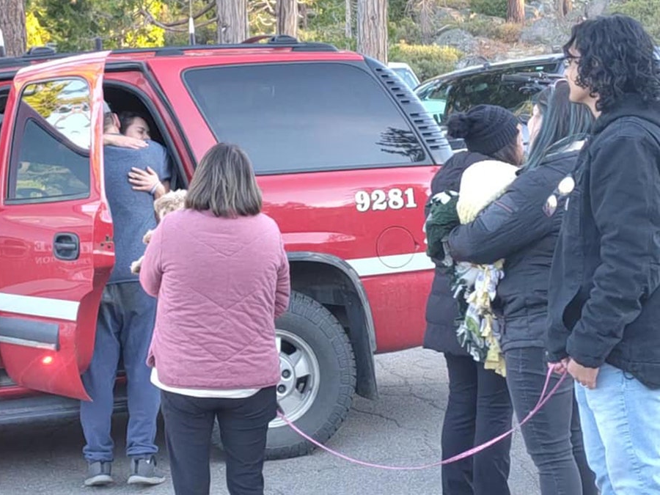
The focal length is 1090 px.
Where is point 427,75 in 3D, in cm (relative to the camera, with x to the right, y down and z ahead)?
(299, -526, 3340)

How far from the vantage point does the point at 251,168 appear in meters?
3.94

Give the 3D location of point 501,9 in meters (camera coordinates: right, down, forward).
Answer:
(6.64, -9.25, 42.53)

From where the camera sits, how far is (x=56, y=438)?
6.16 m

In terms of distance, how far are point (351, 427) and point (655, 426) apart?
9.88 feet

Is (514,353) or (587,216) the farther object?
(514,353)

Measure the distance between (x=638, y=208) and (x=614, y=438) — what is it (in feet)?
2.35

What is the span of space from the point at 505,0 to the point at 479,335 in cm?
4000

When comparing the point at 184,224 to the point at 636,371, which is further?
the point at 184,224

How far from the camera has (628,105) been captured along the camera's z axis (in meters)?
3.20

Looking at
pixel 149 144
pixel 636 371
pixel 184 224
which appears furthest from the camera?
pixel 149 144

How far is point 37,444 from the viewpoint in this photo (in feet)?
19.8

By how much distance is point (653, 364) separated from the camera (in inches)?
125

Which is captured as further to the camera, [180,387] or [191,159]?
[191,159]

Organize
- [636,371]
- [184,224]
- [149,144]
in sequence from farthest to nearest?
[149,144] > [184,224] > [636,371]

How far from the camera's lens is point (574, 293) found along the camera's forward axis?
3242mm

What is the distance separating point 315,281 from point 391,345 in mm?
513

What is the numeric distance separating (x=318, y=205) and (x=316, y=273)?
387 mm

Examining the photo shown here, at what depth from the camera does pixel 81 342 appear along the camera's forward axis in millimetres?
4872

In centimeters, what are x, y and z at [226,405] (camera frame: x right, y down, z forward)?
(-37, 56, 387)

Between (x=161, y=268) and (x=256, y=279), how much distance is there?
13.3 inches

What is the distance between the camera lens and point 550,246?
12.7 feet

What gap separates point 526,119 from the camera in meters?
10.4
